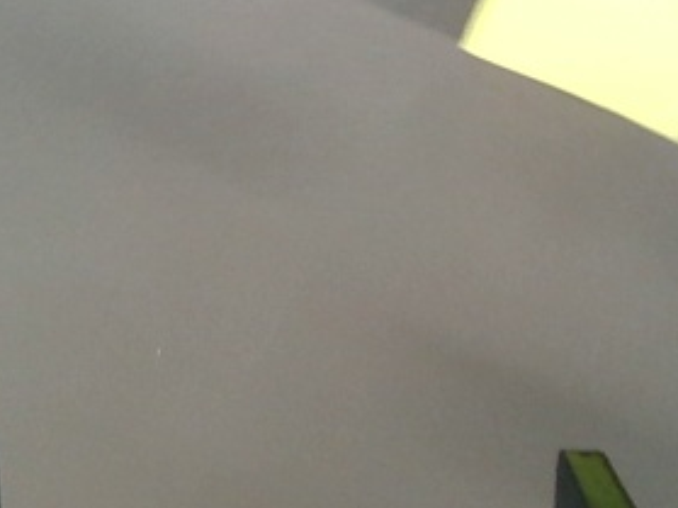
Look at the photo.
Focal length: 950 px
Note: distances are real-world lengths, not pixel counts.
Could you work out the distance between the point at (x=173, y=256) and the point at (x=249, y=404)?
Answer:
0.059m.
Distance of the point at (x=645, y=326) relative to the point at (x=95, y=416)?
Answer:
0.197m.
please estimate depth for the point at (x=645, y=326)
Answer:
0.312m.
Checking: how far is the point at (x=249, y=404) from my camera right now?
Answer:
0.342m.
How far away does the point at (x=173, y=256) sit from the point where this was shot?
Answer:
0.332m.
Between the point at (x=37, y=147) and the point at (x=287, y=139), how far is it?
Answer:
0.091m.
